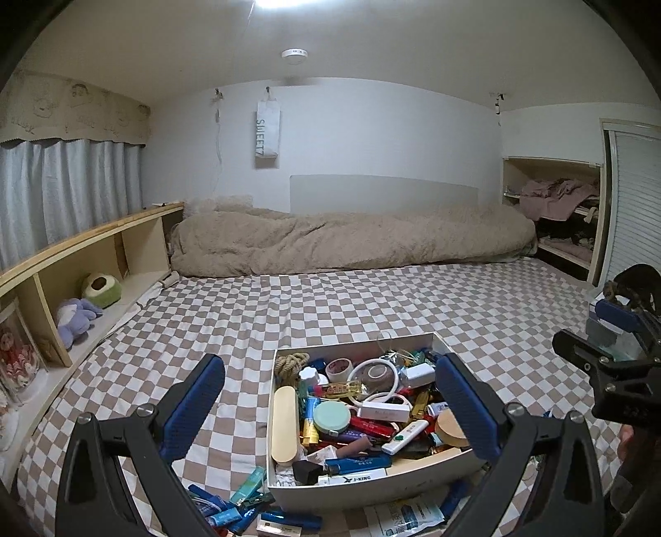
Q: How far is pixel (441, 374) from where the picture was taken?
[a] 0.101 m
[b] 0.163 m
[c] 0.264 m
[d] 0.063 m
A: a
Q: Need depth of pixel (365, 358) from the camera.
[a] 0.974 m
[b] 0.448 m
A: b
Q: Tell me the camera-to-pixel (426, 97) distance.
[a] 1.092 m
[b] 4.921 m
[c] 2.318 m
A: a
